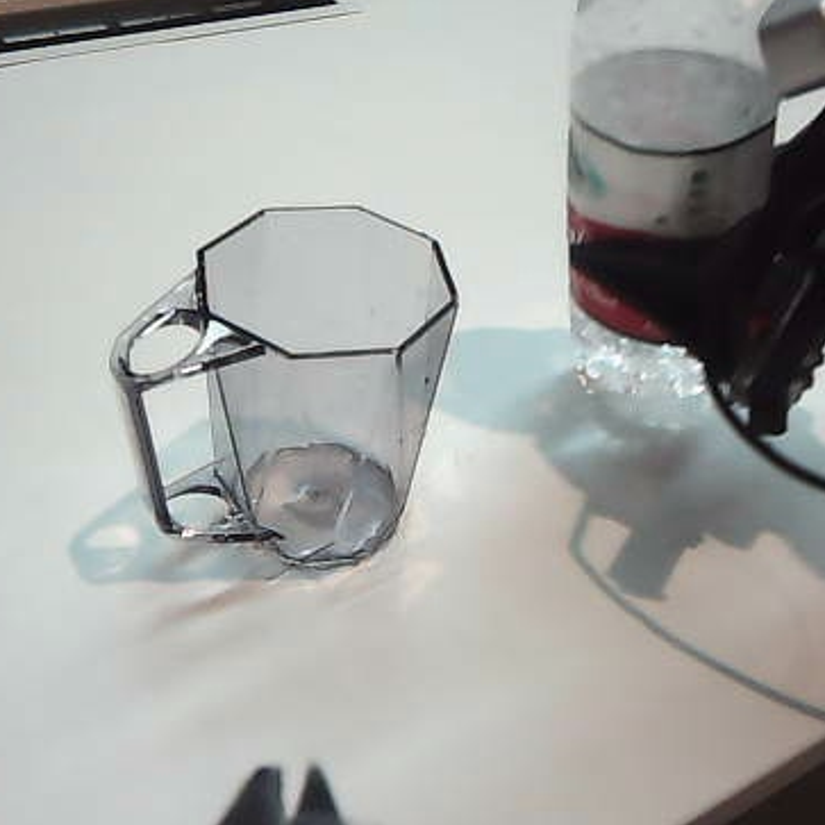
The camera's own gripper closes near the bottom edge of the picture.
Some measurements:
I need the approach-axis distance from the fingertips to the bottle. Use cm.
25.8 cm
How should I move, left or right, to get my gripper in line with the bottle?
right
